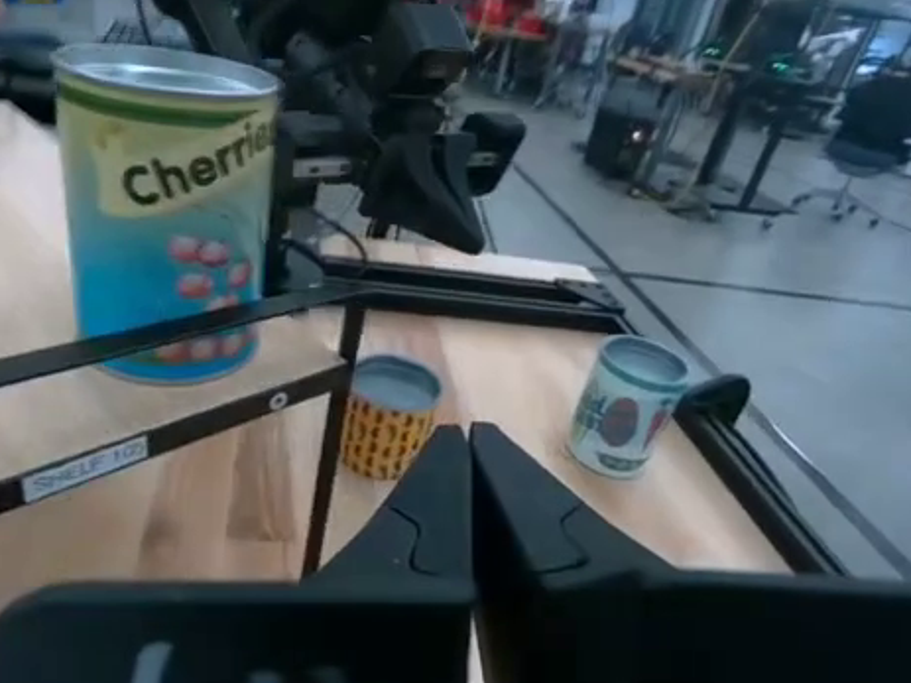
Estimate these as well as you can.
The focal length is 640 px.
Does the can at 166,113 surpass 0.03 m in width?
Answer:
Yes.
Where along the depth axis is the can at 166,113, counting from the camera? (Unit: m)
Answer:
The can at 166,113 sits about 0.175 m away.
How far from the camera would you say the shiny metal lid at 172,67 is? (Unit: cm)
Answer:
20.8 cm, roughly.
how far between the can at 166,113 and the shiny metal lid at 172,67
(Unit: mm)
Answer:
About 43 mm, straight-line.
